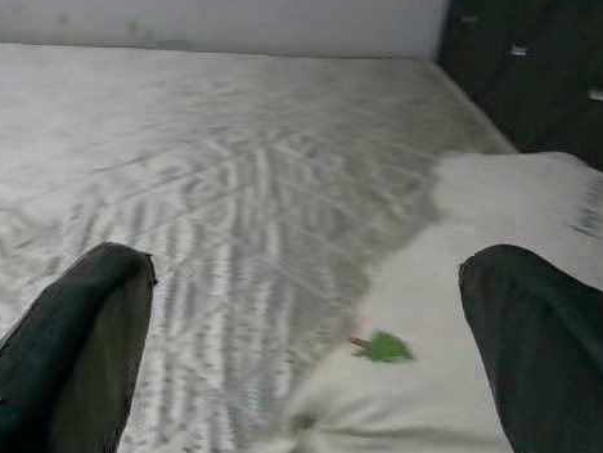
Distance (the point at [426, 137], the small green scrap located at [383, 346]) (inches) = 27.0
Distance (the point at [275, 133], the point at [378, 232]) (inches) = 13.4
Distance (the point at [108, 205], the point at [296, 373]) (inches) = 16.1
